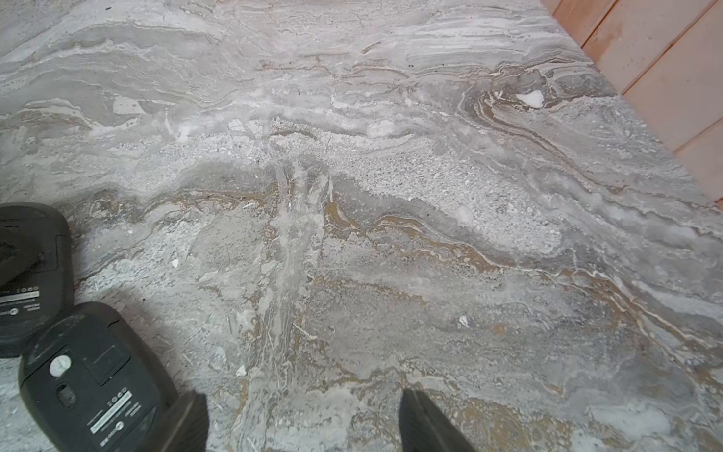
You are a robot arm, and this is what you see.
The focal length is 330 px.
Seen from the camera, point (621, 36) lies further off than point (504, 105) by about 6.7 cm.
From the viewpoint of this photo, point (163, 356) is 19.6 cm away.
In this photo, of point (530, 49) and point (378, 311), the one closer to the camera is point (378, 311).
